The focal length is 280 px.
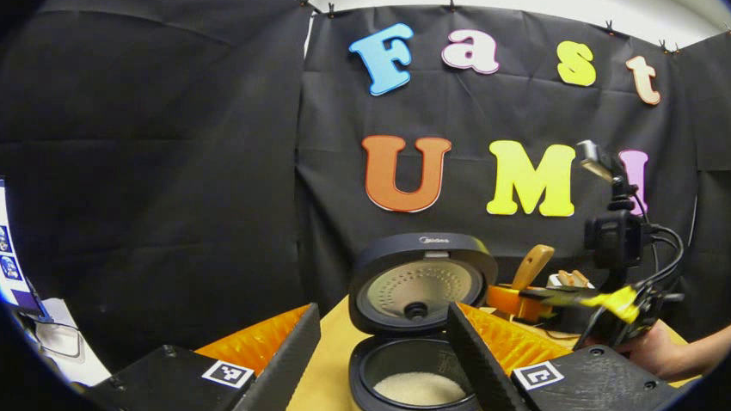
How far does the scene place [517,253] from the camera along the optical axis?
81.8 cm

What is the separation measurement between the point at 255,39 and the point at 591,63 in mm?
1279

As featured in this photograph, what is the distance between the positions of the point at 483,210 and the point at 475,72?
57.2cm

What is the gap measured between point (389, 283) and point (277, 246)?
0.678 m

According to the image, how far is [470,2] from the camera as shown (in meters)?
0.799

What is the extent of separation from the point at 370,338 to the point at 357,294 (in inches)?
5.37

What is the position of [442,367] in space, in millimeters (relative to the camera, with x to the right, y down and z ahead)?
(130, 343, 409)

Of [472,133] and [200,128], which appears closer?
[200,128]

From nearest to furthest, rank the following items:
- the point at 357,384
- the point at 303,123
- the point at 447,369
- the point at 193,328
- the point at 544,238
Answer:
the point at 357,384 → the point at 447,369 → the point at 193,328 → the point at 544,238 → the point at 303,123

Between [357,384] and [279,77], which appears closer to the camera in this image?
[357,384]

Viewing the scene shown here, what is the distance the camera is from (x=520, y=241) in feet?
2.680

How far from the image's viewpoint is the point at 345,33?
961 millimetres

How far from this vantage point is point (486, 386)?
0.075 meters

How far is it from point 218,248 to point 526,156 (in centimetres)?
106.9

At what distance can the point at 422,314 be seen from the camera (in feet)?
1.356

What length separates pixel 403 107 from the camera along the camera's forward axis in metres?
0.932

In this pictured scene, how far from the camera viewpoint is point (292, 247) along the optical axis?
3.340 feet

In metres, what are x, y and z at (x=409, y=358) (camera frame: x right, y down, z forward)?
(0.072, 0.318, 0.425)

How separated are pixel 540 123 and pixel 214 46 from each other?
1.126m

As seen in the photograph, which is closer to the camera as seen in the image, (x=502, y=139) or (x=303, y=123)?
(x=502, y=139)

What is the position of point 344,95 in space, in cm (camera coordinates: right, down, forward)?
(-8.9, -47.3, 97.3)

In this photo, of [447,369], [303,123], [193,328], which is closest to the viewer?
[447,369]

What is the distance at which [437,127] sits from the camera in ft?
2.956
